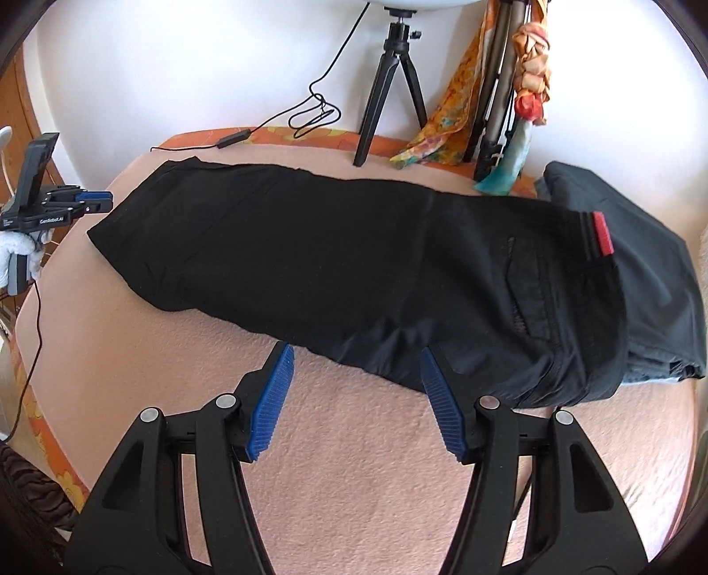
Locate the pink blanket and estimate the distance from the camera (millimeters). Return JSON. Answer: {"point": [375, 442], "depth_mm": 162}
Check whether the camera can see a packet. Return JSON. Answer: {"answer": false}
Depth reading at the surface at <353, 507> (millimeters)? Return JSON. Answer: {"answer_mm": 134}
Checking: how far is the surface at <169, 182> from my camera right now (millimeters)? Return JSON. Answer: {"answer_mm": 295}
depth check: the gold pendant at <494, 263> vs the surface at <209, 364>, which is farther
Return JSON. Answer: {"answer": null}
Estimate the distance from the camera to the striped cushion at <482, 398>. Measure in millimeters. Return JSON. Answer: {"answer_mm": null}
